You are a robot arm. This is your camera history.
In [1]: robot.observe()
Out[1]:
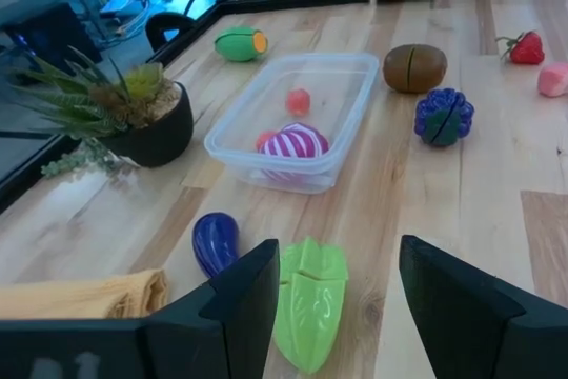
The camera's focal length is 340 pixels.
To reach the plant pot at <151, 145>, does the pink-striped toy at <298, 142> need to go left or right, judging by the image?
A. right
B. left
B.
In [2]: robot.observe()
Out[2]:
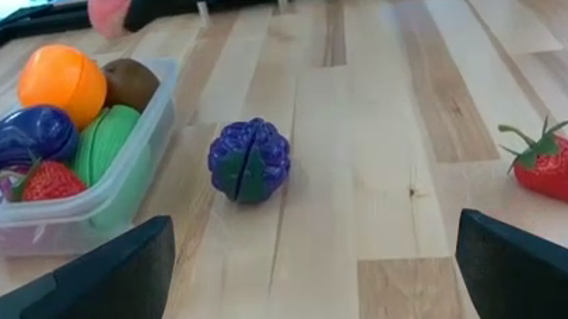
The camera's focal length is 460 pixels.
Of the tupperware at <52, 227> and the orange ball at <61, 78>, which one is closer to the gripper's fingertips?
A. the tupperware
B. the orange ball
A.
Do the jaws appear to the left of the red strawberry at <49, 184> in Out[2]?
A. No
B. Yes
A.
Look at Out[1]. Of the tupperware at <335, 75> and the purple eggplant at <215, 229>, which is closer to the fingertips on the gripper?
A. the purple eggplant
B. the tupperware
A.
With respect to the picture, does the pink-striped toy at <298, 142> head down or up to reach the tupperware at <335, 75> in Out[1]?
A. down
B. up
B.
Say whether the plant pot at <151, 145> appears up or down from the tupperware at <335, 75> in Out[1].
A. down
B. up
A.
